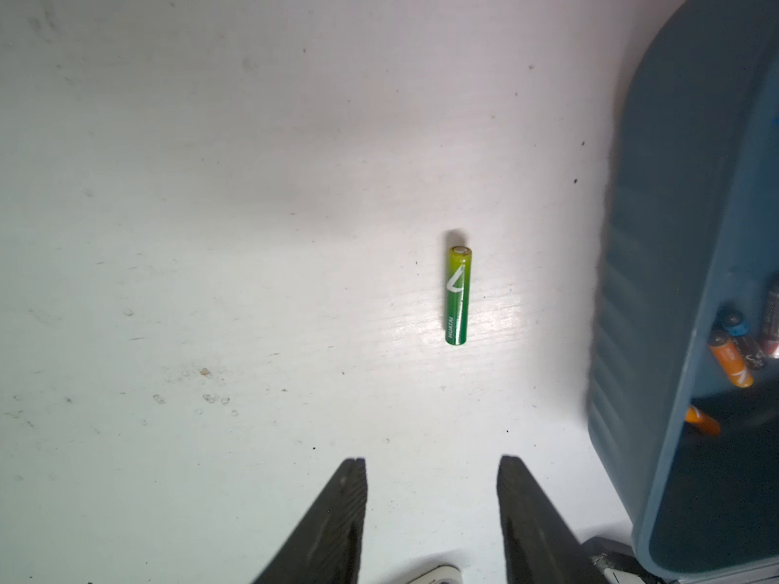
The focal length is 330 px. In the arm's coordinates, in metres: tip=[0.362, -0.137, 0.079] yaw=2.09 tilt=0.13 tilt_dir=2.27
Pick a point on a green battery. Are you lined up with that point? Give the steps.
Green battery: at (456, 296)
Going straight down, the gripper lands at: (418, 335)
Error right in the picture ≈ 0.016 m
Error up in the picture ≈ 0.024 m
Picture right, in the arm's axes = (cos(yaw), sin(yaw)) = (cos(2.09), sin(2.09)) = (-0.496, 0.868)
Picture up, in the arm's axes = (-sin(yaw), cos(yaw)) = (-0.868, -0.496)
Move = error right × picture right + error up × picture up = 0.016 × (-0.496, 0.868) + 0.024 × (-0.868, -0.496) = (-0.029, 0.002) m
New position = tip + move = (0.362, -0.137) + (-0.029, 0.002) = (0.333, -0.135) m
Distance to move = √((-0.029)² + 0.002²) = 0.029 m
Lined up (within 0.02 m)? 0.029 ≥ 0.02, so no
